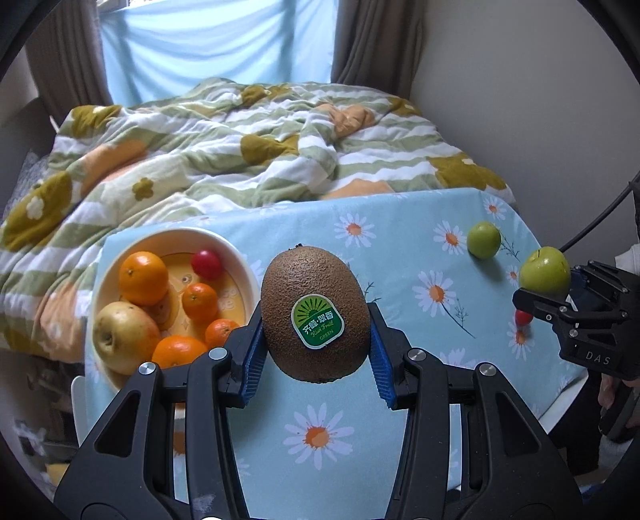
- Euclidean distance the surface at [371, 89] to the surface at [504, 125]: 70.9 cm.
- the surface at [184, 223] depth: 29.9 cm.
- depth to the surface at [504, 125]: 65.5 cm.
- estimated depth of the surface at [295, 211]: 32.1 cm.
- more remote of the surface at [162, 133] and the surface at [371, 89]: The surface at [371, 89].
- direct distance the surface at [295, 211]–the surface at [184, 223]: 15.5 cm.
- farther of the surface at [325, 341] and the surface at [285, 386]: The surface at [285, 386].
